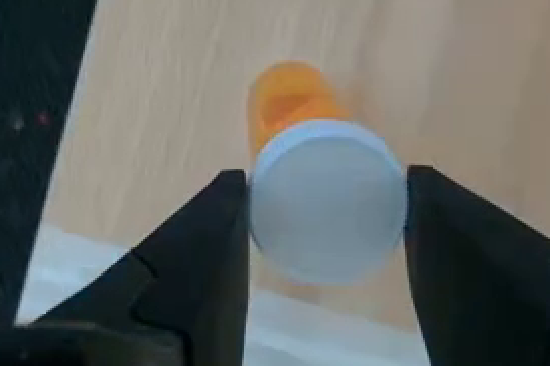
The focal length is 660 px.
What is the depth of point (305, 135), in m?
0.100
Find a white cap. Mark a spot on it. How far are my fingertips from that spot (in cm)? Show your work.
Where the fingertips would meet: pixel (323, 200), depth ≈ 11.0 cm
White cap: pixel (329, 188), depth ≈ 10.0 cm
Ahead = object depth − fingertip depth = 10.0 − 11.0 = -1.0 cm
Right of the fingertips ≈ 0.0 cm
Down from the fingertips ≈ -0.4 cm
Distance = √(ahead² + right² + down²) = √((-1.0)² + 0.0² + (-0.4)²) = 1.1 cm
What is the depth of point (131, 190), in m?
0.230
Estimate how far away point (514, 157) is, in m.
0.211
